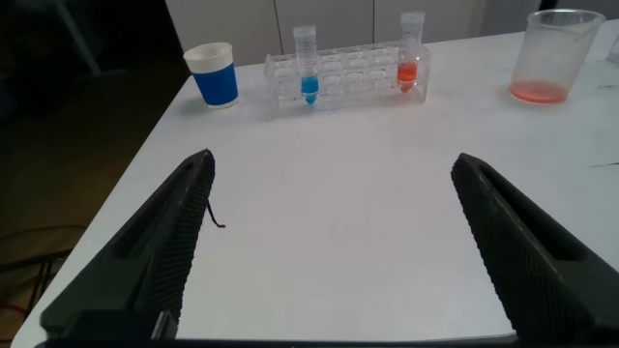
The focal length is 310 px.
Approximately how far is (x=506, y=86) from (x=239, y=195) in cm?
43.4

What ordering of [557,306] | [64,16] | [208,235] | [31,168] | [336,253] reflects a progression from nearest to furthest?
[557,306]
[336,253]
[208,235]
[31,168]
[64,16]

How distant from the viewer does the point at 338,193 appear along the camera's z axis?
348 mm

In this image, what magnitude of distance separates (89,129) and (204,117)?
7.282ft

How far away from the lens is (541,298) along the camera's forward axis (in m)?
0.072

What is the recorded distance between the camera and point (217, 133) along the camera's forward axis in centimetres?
47.3

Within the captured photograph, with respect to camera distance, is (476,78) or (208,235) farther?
(476,78)

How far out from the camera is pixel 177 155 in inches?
17.41

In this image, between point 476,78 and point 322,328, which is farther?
point 476,78

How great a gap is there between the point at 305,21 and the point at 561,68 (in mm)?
1075

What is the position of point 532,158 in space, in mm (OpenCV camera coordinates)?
(262, -17, 354)

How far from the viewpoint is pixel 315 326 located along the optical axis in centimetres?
24.3

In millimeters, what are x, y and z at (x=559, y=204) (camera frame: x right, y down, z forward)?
(249, 31, 301)

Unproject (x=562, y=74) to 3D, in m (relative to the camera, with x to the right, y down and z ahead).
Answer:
(0.335, -0.127, 0.400)

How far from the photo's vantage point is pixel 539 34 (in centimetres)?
38.6

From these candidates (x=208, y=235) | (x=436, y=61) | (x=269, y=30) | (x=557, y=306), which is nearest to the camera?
(x=557, y=306)

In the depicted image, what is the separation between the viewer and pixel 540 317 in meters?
0.072

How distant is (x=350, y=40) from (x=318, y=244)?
1248mm

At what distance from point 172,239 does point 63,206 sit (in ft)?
6.520

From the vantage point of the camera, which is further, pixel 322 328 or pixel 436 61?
pixel 436 61

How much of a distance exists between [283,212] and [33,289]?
4.543 ft

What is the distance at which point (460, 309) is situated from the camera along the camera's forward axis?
0.784 feet

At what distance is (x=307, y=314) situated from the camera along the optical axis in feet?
0.823
